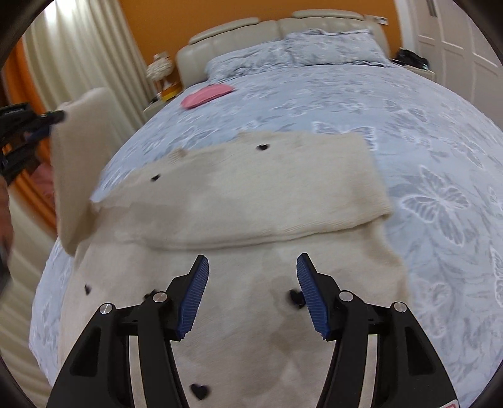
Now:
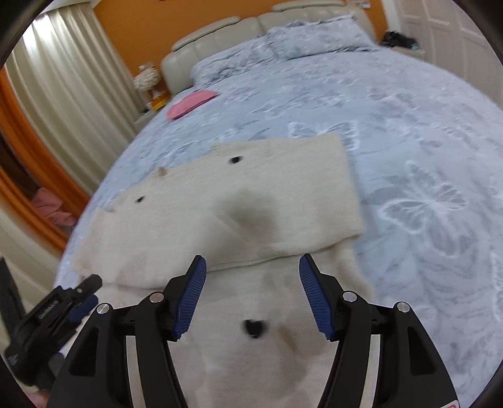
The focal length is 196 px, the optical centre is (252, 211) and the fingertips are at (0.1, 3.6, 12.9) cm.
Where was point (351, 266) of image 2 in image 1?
[384, 241]
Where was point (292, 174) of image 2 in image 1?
[324, 162]
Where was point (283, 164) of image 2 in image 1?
[314, 154]
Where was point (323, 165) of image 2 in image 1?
[352, 158]
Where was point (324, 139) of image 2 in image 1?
[350, 137]
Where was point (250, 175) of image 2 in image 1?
[281, 160]
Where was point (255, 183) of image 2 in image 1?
[287, 168]
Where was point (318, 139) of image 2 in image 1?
[345, 136]
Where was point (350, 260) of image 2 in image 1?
[383, 235]
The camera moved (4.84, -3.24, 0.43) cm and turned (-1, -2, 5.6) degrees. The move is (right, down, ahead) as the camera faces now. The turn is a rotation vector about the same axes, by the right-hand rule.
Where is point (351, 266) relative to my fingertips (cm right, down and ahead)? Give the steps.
Same point in image 1: (384, 241)
Lens distortion: too large to triangulate
Depth by eye ~ 14.4 cm
Right of the camera ~ 8.3 cm
Down from the camera ~ 4.7 cm
Offset = (right, down, depth) - fingertips = (8.3, 4.7, 14.4) - (0.1, 3.6, 12.9) = (8.2, 1.1, 1.5) cm
Would the fingertips close on that exact spot? no
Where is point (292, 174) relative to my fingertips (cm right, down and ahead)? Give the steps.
Same point in image 1: (324, 162)
Lens distortion: too large to triangulate
Depth by eye ~ 24.0 cm
Right of the camera ~ 5.1 cm
Down from the camera ~ -4.7 cm
Offset = (right, down, depth) - fingertips = (5.1, -4.7, 24.0) - (0.1, 3.6, 12.9) = (5.0, -8.3, 11.1) cm
Would the fingertips close on that exact spot? no
